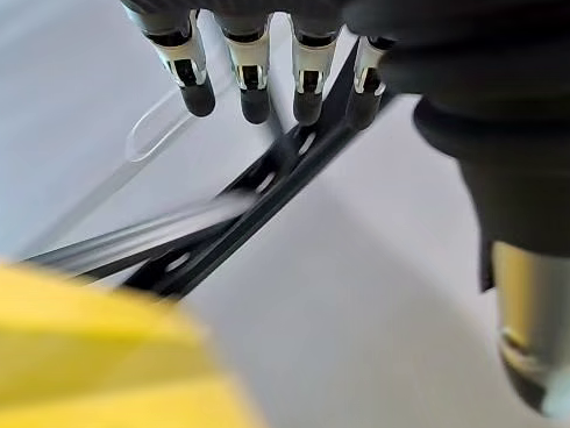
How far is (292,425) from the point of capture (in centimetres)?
30.9

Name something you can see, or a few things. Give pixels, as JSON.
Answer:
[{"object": "dark perforated metal strut", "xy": [240, 207]}]

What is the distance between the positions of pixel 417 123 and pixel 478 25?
0.093 ft

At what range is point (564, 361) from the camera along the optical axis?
0.427 feet

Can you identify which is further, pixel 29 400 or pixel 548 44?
pixel 29 400

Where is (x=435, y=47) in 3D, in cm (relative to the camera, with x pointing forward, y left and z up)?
(6.9, -2.8, 3.1)

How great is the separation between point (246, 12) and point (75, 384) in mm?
152

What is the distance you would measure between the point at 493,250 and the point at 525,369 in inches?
2.38

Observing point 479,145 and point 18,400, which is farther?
point 18,400

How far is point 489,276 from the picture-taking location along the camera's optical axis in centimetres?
15.2

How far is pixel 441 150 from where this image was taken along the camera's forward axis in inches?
3.34

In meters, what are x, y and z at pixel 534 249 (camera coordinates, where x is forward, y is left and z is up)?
(0.095, -0.063, -0.009)

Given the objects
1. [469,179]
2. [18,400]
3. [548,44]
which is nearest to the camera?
[548,44]

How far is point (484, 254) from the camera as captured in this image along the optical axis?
0.124 meters

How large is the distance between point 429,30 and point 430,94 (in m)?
0.015

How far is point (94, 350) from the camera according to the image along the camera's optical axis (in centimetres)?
16.1

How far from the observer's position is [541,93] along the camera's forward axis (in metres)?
0.064

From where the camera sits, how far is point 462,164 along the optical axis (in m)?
0.086
